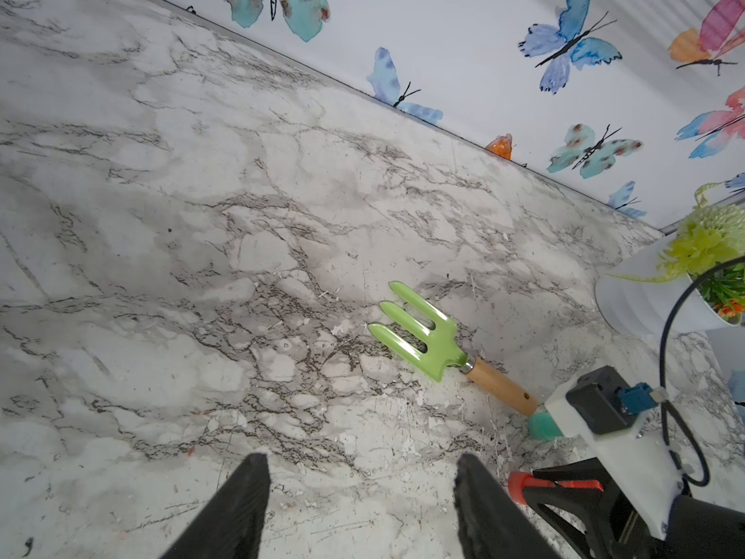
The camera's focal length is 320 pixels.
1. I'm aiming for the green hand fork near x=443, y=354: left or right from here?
right
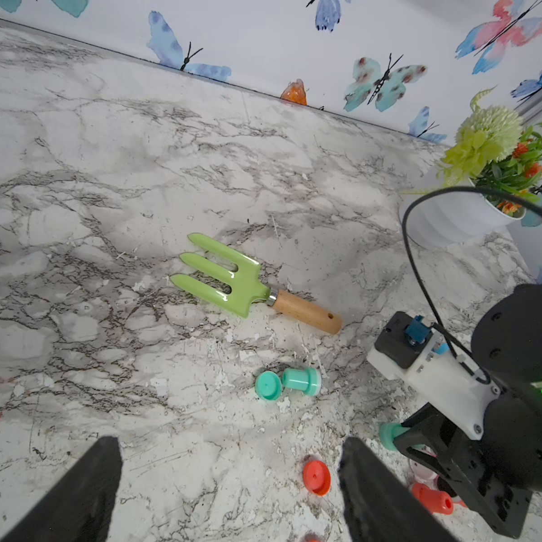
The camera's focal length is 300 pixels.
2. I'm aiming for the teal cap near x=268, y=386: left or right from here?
right
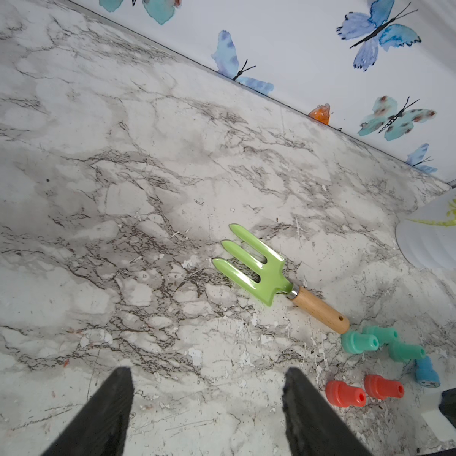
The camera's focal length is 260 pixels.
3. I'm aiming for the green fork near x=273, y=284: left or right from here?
right
